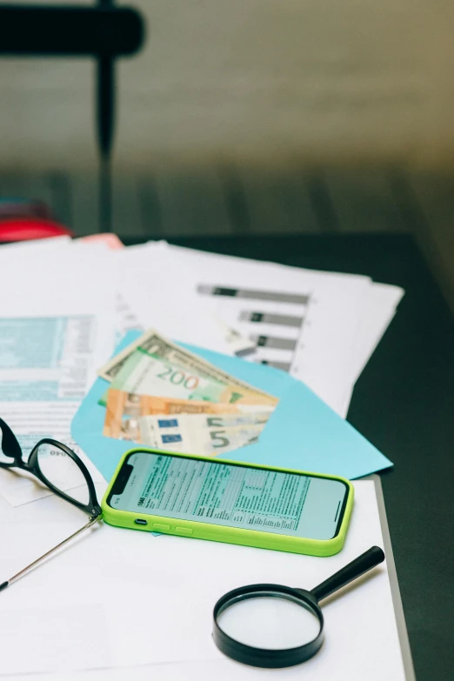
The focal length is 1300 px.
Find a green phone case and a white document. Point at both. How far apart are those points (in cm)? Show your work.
Green phone case: pixel (228, 530), depth ≈ 74.8 cm
White document: pixel (276, 311), depth ≈ 97.2 cm
Difference in the image plane ≈ 13.6 cm
Depth difference = 97.2 - 74.8 = 22.4 cm
Distance = √(difference in the image plane² + depth difference²) = √(13.6² + 22.4²) = 26.2 cm
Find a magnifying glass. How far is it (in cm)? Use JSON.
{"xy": [279, 617], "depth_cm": 69.7}
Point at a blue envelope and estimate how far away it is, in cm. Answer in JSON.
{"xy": [277, 441], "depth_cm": 83.1}
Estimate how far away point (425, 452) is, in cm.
83.5
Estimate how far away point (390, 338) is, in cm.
94.3
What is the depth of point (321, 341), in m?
0.942
